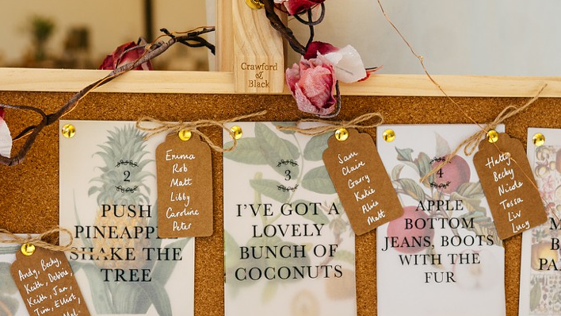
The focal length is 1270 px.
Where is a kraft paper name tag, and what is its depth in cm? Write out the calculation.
Pixel: (509, 186)
Edge pixels: (491, 130), (524, 230)
Span in the image = √((524 − 491)² + (230 − 130)²) = 105 px
Physical span ≈ 8.3 cm
Depth = focal length × physical span ÷ span in the image = 1270 × 8.3 ÷ 105 = 100.4 cm
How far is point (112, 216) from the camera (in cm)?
97.3
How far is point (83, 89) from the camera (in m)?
0.950
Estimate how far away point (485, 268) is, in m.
1.010
